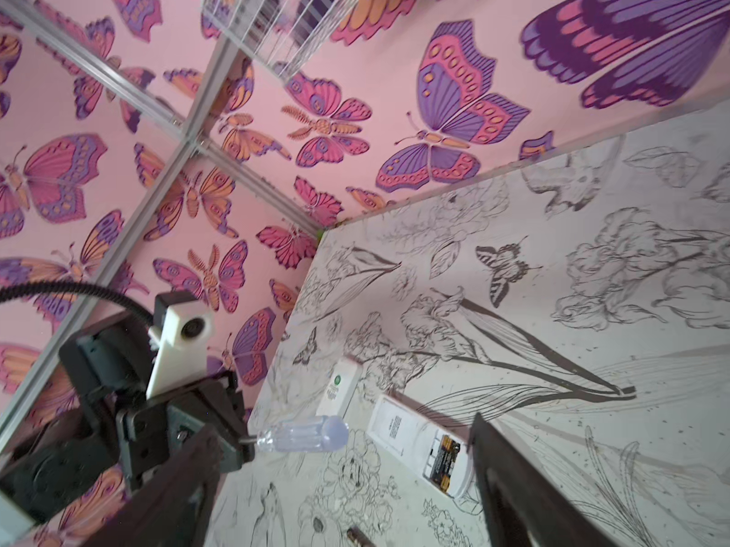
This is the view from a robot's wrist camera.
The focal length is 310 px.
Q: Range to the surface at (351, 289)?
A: 630 mm
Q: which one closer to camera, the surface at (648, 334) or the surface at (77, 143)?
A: the surface at (648, 334)
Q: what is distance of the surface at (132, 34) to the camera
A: 511 mm
